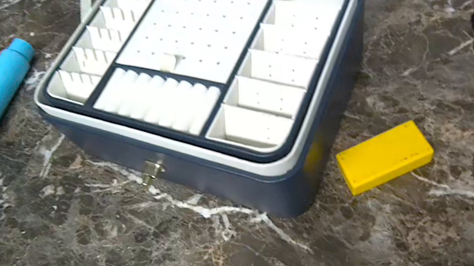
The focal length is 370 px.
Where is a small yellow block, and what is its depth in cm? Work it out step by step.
Position in the image: (396, 151)
Endpoints: (343, 175), (425, 139)
Size in the image = sqrt((425 - 343)^2 + (175 - 139)^2) = 90 px
Physical size: about 6.0 cm
Distance = focal length * physical size / size in the image = 370 * 6.0 / 90 = 24.7 cm
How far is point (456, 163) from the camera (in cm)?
25.5
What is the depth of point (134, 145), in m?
0.261
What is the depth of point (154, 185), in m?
0.318
